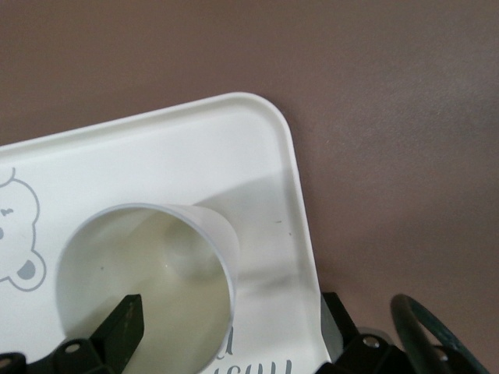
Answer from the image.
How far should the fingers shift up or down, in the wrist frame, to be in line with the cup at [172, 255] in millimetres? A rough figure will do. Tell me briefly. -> Just 11 millimeters up.
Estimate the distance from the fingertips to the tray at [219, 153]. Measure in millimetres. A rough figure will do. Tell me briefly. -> approx 90 millimeters
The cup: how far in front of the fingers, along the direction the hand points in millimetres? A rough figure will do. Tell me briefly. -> Roughly 39 millimeters.
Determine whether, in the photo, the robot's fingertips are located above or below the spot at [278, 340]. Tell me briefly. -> In the photo, the robot's fingertips are above the spot at [278, 340].
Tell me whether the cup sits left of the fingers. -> Yes.
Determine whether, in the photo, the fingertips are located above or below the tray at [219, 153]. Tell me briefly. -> In the photo, the fingertips are below the tray at [219, 153].
